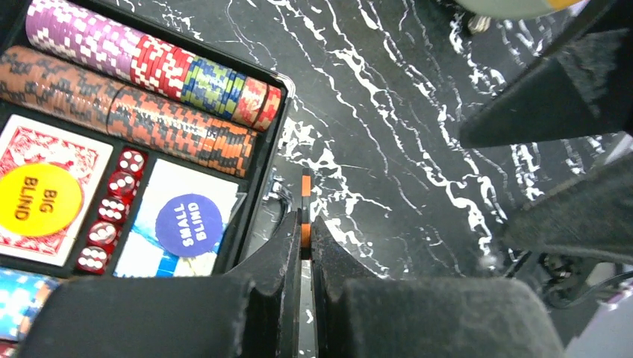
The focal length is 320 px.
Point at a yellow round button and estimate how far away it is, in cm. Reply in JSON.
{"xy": [40, 189], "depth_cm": 21.2}
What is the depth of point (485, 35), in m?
0.426
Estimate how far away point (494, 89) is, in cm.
41.9
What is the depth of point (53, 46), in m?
0.225
